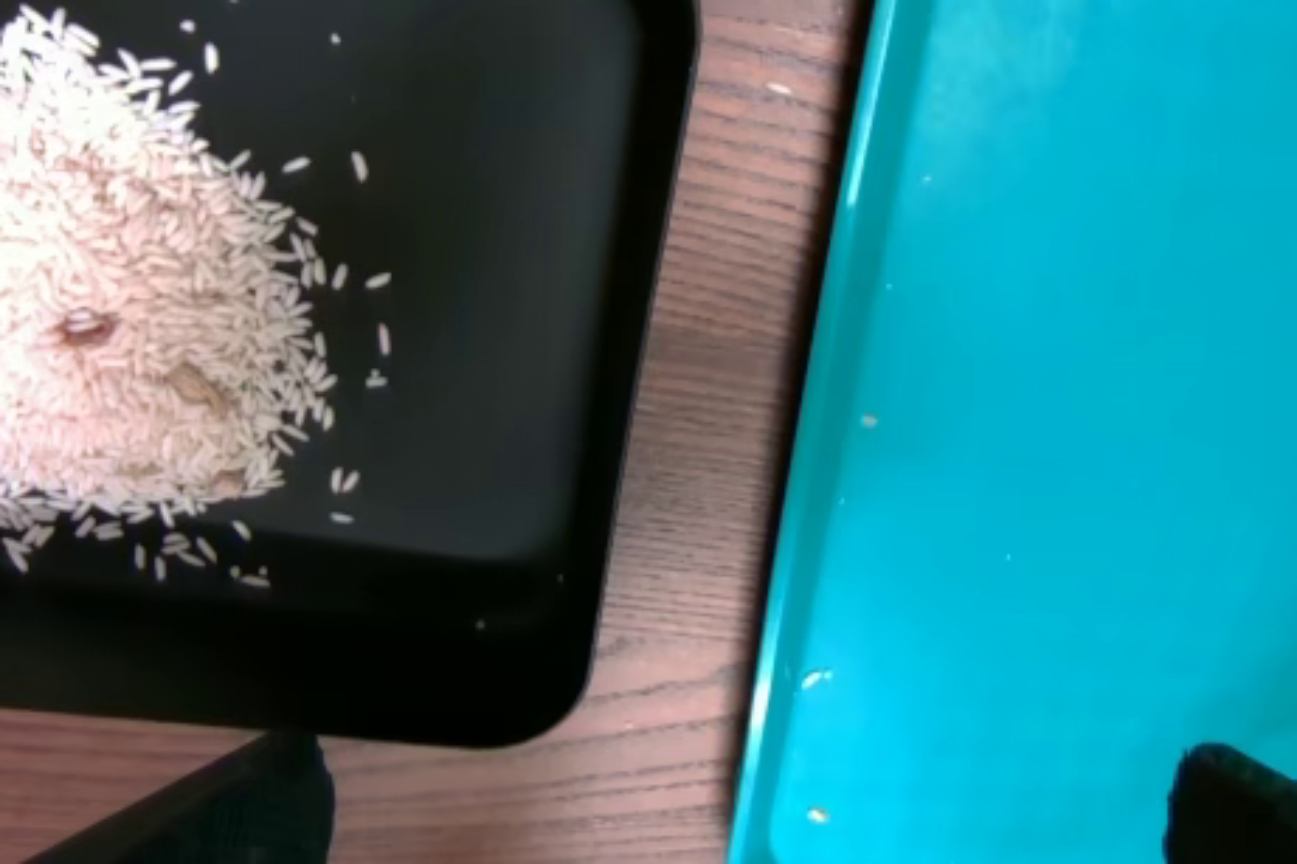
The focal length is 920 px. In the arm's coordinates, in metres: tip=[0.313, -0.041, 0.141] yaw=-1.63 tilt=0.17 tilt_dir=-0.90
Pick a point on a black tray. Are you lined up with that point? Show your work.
Black tray: at (510, 68)
Spot straight below the gripper: (677, 394)
Error right in the picture: about -0.036 m
Error up in the picture: about 0.076 m
Picture right, in the arm's axes = (cos(yaw), sin(yaw)) = (cos(-1.63), sin(-1.63)) = (-0.059, -0.998)
Picture up, in the arm's axes = (-sin(yaw), cos(yaw)) = (0.998, -0.059)
Move = error right * picture right + error up * picture up = -0.036 * (-0.059, -0.998) + 0.076 * (0.998, -0.059) = (0.078, 0.031) m
Target = tip + move = (0.313, -0.041) + (0.078, 0.031) = (0.391, -0.010) m
Distance to move = sqrt(0.078^2 + 0.031^2) = 0.084 m
Lined up (within 0.02 m)? 0.084 >= 0.02, so no
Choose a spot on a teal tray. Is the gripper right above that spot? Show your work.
Teal tray: at (1236, 268)
Spot straight below the gripper: (677, 394)
Error right in the picture: about 0.146 m
Error up in the picture: about 0.032 m
Picture right, in the arm's axes = (cos(yaw), sin(yaw)) = (cos(-1.63), sin(-1.63)) = (-0.059, -0.998)
Picture up, in the arm's axes = (-sin(yaw), cos(yaw)) = (0.998, -0.059)
Move = error right * picture right + error up * picture up = 0.146 * (-0.059, -0.998) + 0.032 * (0.998, -0.059) = (0.023, -0.148) m
Target = tip + move = (0.313, -0.041) + (0.023, -0.148) = (0.336, -0.189) m
Distance to move = sqrt(0.023^2 + (-0.148)^2) = 0.150 m
Lined up (within 0.02 m)? 0.150 >= 0.02, so no
